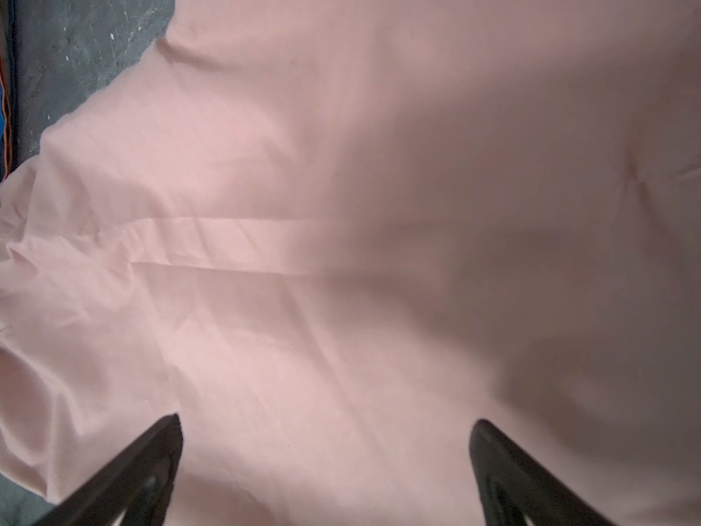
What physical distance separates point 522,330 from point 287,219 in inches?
4.56

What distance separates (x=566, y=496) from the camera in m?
0.066

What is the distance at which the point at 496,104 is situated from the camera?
123 mm

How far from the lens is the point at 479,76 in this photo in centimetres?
12.4

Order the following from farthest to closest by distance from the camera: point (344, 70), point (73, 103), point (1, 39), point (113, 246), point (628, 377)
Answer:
point (1, 39), point (73, 103), point (113, 246), point (344, 70), point (628, 377)

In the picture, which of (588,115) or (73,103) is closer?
(588,115)

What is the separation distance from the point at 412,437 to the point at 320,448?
0.048 m

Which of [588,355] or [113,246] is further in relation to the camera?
[113,246]

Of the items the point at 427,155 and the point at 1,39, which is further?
the point at 1,39

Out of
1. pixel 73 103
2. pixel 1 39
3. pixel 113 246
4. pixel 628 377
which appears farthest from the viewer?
pixel 1 39

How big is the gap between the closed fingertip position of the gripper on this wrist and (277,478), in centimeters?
9.8

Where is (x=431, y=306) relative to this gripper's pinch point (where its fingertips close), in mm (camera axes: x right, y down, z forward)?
(44, -32, 42)

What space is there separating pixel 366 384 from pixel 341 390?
1.4 centimetres

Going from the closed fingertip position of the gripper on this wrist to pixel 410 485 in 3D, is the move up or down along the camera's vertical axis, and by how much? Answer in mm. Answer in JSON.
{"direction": "down", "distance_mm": 47}

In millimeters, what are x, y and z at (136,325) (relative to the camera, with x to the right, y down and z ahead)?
(-144, 39, 186)

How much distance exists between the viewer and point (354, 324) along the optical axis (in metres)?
0.147

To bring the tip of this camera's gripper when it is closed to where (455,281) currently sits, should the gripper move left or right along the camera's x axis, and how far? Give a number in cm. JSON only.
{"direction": "right", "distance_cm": 5.4}

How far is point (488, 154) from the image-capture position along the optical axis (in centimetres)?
12.5

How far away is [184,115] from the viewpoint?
0.168m

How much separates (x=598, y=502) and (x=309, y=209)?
161 millimetres

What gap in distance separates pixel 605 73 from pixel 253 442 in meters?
0.223

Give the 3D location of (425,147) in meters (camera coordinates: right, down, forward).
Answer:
(0.032, -0.047, 0.133)

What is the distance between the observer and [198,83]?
165 mm

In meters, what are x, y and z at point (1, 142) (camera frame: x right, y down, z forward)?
(-0.367, -0.119, 0.279)

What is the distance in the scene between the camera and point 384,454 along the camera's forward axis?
14.3 cm

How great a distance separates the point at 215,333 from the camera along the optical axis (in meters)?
0.170

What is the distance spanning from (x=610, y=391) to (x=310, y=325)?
12.2 cm
